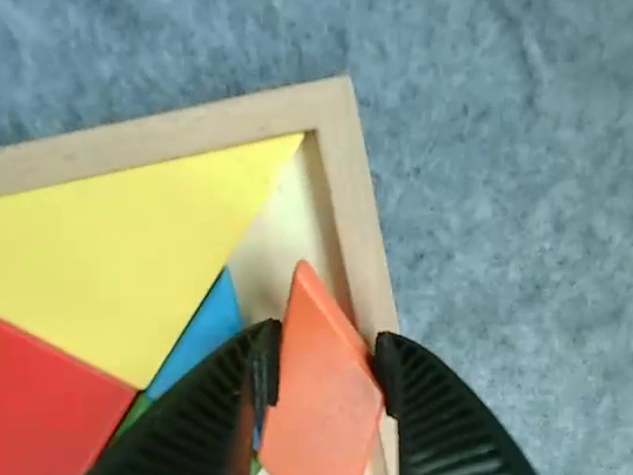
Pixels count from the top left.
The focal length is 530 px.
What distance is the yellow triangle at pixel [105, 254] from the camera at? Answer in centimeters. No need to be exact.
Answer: 12 cm.
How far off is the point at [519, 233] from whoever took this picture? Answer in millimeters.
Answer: 133 mm.
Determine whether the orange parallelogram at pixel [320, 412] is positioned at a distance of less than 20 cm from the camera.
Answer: Yes.
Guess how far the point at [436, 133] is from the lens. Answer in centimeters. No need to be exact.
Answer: 13 cm.
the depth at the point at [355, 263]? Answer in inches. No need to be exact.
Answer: 5 in.
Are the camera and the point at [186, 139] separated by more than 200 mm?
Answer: No.
